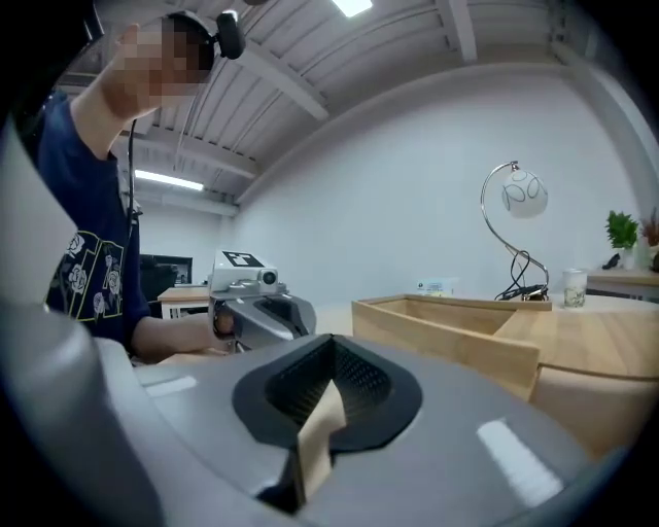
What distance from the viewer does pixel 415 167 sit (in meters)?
1.029

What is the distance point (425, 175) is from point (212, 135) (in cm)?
297.0

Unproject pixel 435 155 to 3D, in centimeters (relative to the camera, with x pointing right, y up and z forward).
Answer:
(80.8, 82.5, 93.3)

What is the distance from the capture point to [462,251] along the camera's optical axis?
861 millimetres

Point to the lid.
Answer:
[587, 339]

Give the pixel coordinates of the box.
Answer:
(453, 330)

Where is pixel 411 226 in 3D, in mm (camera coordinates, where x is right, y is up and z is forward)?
(597, 261, 1063)

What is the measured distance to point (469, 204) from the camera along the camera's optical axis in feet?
2.713

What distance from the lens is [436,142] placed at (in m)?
0.916

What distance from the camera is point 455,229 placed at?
885 mm

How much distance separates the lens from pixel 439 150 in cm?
91.1

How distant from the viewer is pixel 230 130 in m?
1.682

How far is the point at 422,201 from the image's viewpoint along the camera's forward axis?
1011mm

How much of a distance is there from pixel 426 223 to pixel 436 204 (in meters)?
0.162
